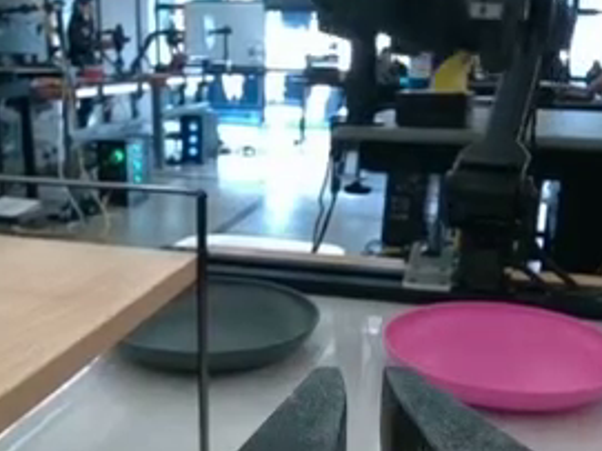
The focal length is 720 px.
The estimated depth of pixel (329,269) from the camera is 85.7 cm.
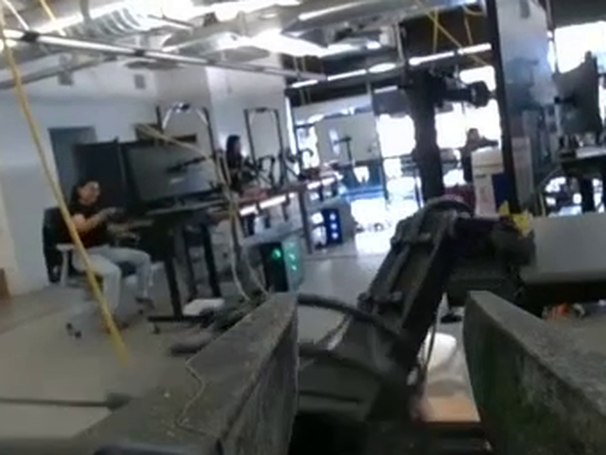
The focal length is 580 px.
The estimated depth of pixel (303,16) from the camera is 540.9 cm.
